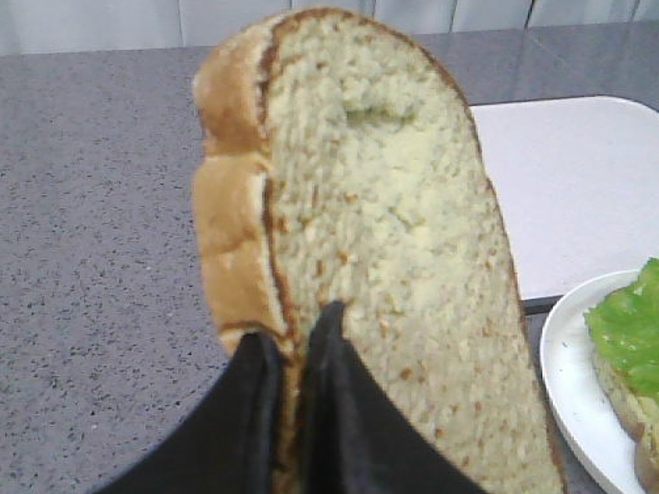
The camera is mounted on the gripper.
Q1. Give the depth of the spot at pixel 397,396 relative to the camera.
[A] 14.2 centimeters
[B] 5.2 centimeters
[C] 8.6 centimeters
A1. A

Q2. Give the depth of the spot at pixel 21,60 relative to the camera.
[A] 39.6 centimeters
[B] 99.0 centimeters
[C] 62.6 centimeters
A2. C

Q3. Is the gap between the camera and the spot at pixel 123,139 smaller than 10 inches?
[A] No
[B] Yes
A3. A

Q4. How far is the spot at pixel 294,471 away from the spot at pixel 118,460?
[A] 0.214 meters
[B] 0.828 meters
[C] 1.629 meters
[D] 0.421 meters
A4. A

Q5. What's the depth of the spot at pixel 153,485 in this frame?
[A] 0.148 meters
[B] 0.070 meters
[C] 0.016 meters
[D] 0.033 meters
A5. B

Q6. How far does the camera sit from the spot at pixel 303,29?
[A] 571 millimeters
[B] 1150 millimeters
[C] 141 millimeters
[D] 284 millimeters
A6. C

